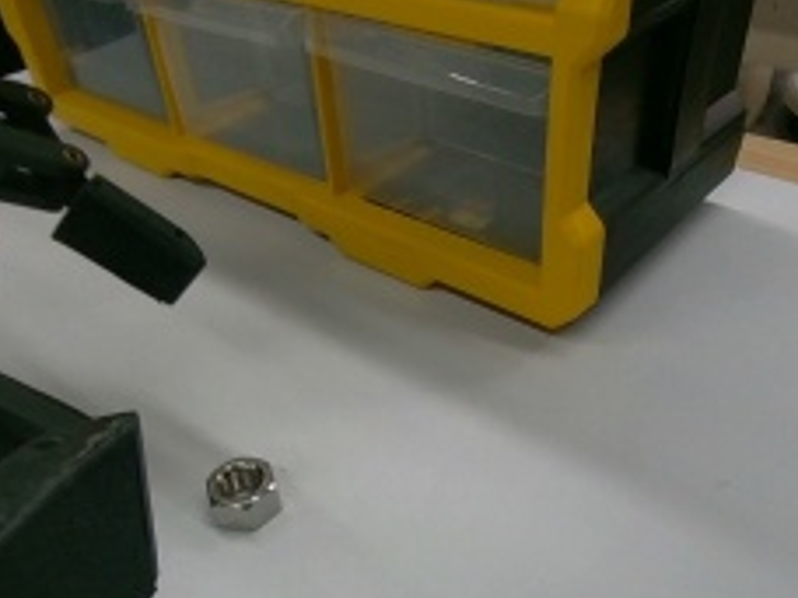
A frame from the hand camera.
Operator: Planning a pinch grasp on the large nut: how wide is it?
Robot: Approximately 0.8 in.
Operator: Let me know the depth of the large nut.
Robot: It's 9.5 in away.
